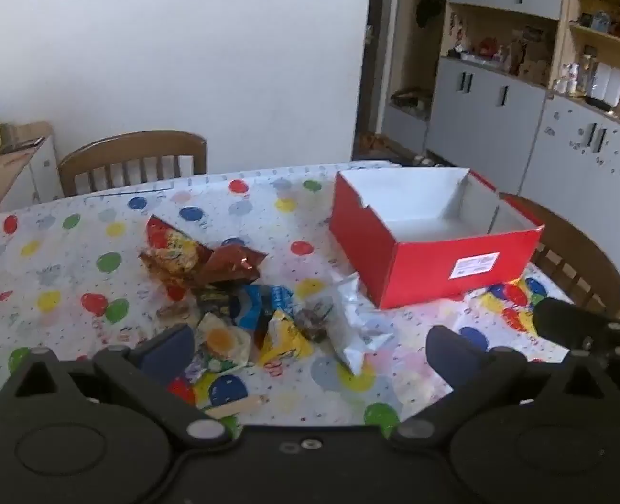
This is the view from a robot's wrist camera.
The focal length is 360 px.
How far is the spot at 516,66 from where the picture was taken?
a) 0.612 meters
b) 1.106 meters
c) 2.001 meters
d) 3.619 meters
c) 2.001 meters
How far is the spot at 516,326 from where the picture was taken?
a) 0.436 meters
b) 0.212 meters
a) 0.436 meters
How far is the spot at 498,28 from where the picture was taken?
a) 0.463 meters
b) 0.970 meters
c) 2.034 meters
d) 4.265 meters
c) 2.034 meters
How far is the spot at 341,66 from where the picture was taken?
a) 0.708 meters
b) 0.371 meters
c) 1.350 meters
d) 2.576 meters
c) 1.350 meters
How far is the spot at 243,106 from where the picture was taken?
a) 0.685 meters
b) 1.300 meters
b) 1.300 meters
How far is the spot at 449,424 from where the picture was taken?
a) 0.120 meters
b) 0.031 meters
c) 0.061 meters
c) 0.061 meters
